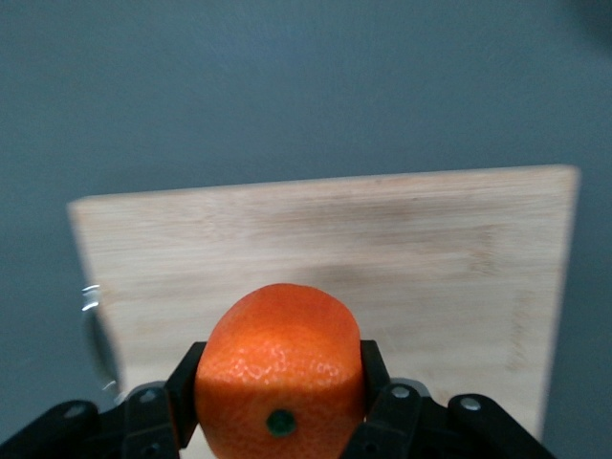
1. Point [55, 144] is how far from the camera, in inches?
9.6 in
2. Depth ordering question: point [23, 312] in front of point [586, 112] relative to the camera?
no
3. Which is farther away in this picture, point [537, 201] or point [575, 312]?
point [575, 312]
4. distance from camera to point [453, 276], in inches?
10.1 in
